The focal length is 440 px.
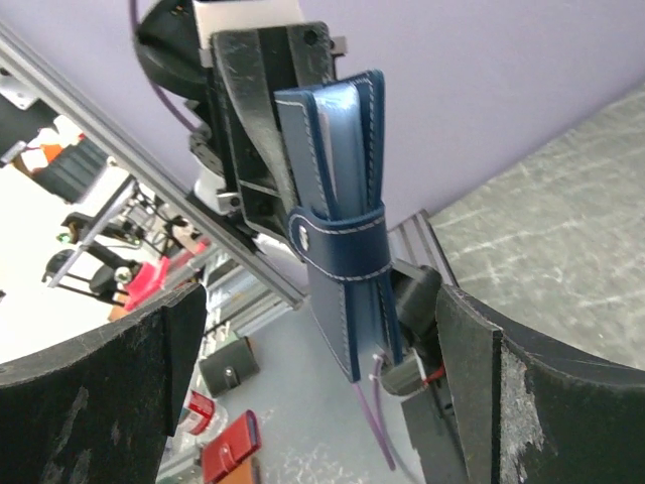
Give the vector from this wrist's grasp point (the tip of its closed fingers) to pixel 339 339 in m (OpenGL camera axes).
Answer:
(0.007, -0.018, -0.011)

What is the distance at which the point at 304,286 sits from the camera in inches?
34.77

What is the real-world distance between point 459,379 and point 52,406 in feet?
0.308

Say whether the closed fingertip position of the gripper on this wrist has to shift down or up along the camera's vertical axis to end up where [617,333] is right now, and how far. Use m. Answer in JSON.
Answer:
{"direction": "down", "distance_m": 0.080}

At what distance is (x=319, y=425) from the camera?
63.8 centimetres

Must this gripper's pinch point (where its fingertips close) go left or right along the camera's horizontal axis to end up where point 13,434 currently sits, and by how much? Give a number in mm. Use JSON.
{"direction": "left", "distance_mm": 43}

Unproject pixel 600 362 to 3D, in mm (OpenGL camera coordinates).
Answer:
(52, -23, -80)

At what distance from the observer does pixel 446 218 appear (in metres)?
0.759

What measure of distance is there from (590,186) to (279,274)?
1.795ft

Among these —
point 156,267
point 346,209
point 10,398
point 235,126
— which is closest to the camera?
point 10,398

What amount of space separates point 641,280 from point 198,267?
1129 mm

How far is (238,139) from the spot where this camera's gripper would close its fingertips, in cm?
11.9

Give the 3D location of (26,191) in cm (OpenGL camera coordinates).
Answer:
(-215.6, 37.1, -323.2)

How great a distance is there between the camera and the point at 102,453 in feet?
0.277

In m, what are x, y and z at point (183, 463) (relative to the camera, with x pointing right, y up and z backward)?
(-0.238, -0.380, -0.756)

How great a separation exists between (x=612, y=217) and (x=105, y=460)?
2.061 ft

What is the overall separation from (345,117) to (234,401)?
2.518ft

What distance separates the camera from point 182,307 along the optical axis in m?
0.128

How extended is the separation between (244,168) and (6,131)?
74.9cm

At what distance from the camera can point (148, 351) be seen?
0.105 m

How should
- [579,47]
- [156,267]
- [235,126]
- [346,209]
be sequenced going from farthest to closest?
[156,267] → [579,47] → [235,126] → [346,209]

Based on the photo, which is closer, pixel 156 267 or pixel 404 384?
pixel 404 384

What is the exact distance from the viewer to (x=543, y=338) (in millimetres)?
92

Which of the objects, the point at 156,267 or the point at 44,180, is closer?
the point at 156,267

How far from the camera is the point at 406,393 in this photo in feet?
1.878

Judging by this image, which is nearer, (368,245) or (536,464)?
(536,464)

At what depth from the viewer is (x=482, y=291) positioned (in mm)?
607
